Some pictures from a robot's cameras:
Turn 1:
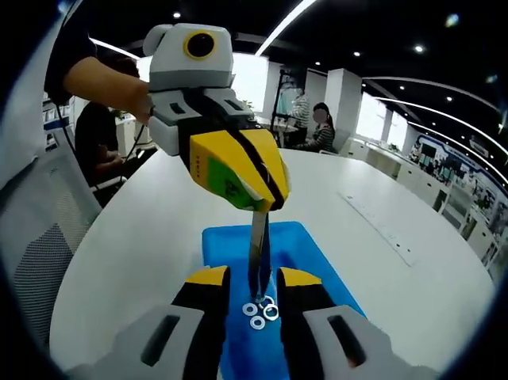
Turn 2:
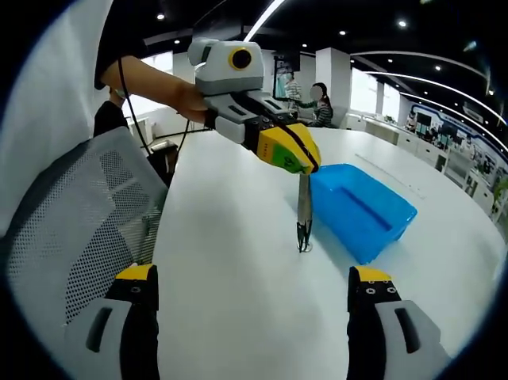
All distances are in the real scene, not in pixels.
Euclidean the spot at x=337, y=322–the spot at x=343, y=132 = 100.0 cm.
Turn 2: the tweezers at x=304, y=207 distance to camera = 14.2 cm.
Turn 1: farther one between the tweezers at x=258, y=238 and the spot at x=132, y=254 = The spot at x=132, y=254.
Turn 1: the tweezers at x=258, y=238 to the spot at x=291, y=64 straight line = 209.7 cm.
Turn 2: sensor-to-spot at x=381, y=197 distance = 22.0 cm.
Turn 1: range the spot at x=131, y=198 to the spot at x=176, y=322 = 32.9 cm.
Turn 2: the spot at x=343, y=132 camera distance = 85.2 cm.
